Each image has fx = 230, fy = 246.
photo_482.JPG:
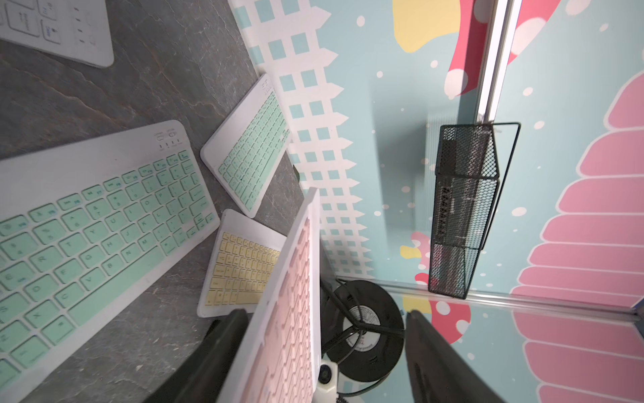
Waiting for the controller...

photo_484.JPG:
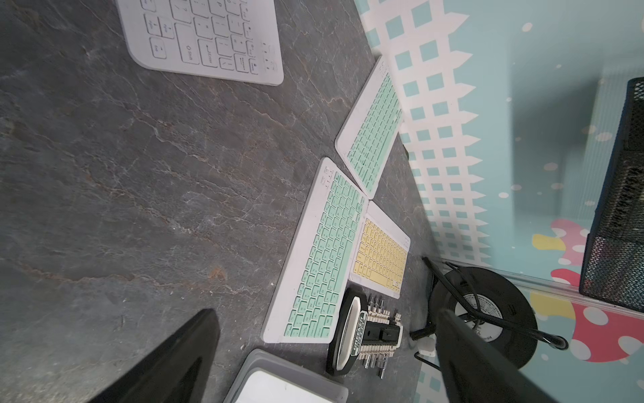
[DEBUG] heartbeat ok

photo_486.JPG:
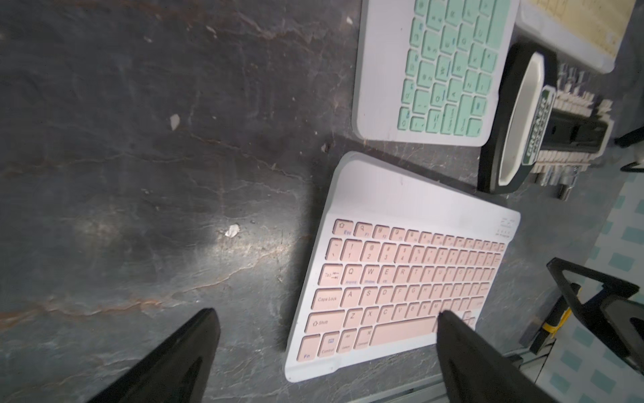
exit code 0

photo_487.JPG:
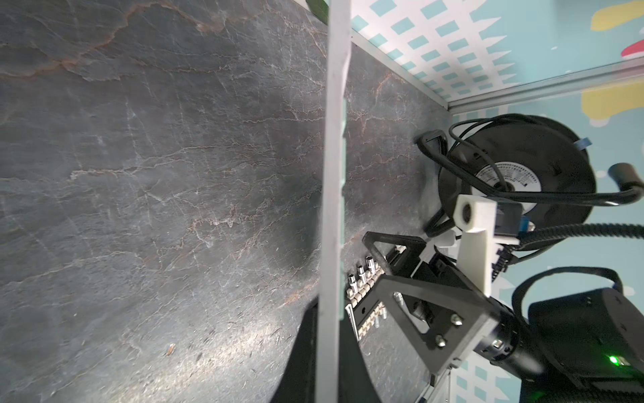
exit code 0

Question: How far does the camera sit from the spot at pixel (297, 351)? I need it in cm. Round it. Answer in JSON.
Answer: {"answer_cm": 7}

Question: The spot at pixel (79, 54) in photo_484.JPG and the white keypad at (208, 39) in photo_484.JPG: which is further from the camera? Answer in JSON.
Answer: {"answer": "white keypad at (208, 39) in photo_484.JPG"}

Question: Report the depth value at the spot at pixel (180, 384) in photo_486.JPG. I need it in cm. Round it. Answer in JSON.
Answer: {"answer_cm": 8}

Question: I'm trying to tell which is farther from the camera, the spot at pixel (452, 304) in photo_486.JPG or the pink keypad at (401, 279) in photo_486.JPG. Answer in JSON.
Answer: {"answer": "spot at pixel (452, 304) in photo_486.JPG"}

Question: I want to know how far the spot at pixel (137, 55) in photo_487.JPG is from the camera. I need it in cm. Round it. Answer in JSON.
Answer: {"answer_cm": 17}

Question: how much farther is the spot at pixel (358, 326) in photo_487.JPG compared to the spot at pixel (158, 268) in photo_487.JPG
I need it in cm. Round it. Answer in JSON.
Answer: {"answer_cm": 17}

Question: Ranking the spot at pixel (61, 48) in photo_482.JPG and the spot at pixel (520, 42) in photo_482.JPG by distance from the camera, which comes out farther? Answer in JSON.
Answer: {"answer": "spot at pixel (520, 42) in photo_482.JPG"}

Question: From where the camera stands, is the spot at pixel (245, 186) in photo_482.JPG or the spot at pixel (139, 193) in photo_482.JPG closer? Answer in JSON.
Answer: {"answer": "spot at pixel (139, 193) in photo_482.JPG"}

